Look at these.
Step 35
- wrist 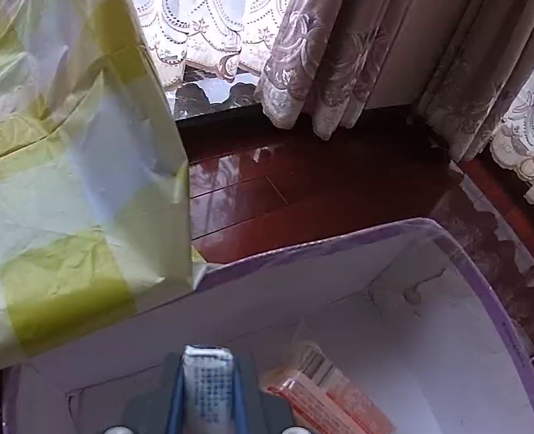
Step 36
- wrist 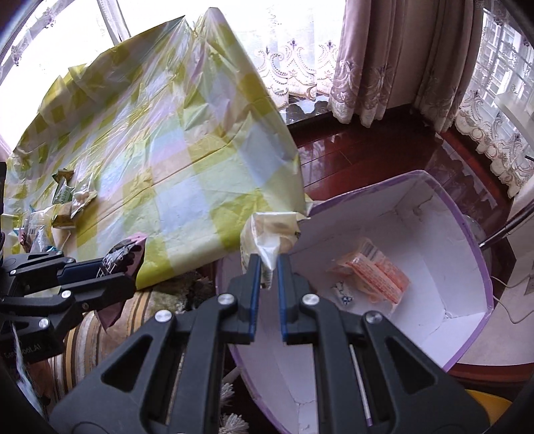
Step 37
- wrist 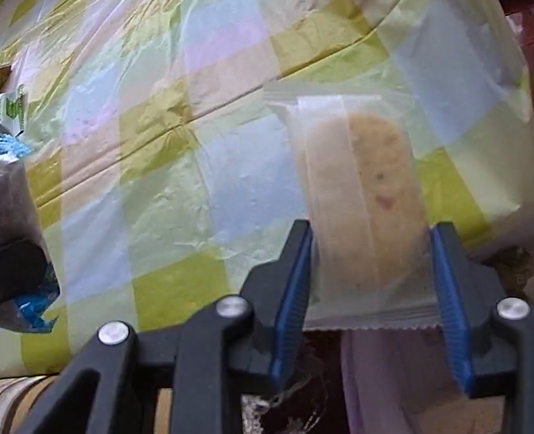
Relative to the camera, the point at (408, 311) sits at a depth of twelve centimetres.
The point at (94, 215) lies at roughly twenty-three centimetres from the camera.
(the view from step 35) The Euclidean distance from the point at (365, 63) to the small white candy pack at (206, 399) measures one hundred six centimetres.
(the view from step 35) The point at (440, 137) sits one hundred forty-two centimetres from the camera.
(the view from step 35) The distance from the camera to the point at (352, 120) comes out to one hundred seventeen centimetres.
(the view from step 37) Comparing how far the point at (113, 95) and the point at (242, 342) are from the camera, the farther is the point at (113, 95).
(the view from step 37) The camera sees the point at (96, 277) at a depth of twenty-two centimetres.
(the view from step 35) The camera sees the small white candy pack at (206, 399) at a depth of ten centimetres.
